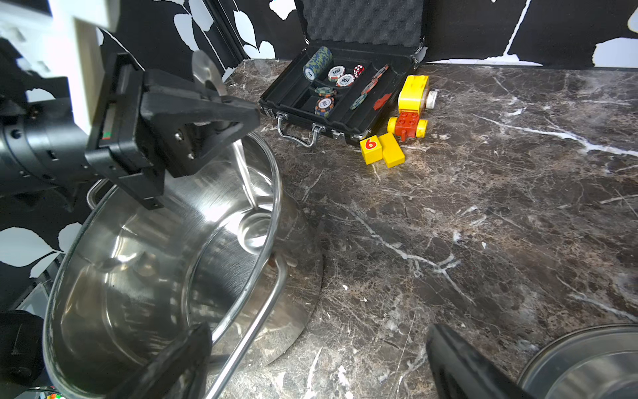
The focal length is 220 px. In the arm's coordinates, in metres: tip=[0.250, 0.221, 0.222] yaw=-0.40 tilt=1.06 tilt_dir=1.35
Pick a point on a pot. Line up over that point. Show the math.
Pot: pixel (138, 263)
Going straight down, the gripper lands at: (372, 350)
Error right in the picture ≈ -0.289 m
Error up in the picture ≈ 0.093 m
Picture right, in the arm's axes = (cos(yaw), sin(yaw)) = (cos(-0.40), sin(-0.40)) = (0.921, -0.389)
Picture up, in the arm's axes = (-sin(yaw), cos(yaw)) = (0.389, 0.921)
Move = error right × picture right + error up × picture up = -0.289 × (0.921, -0.389) + 0.093 × (0.389, 0.921) = (-0.230, 0.198) m
Goal = tip + move = (0.250, 0.221) + (-0.230, 0.198) = (0.020, 0.419) m
Distance to move = √((-0.230)² + 0.198²) = 0.303 m
Lined up before the move (within 0.02 m)? 0.303 ≥ 0.02, so no
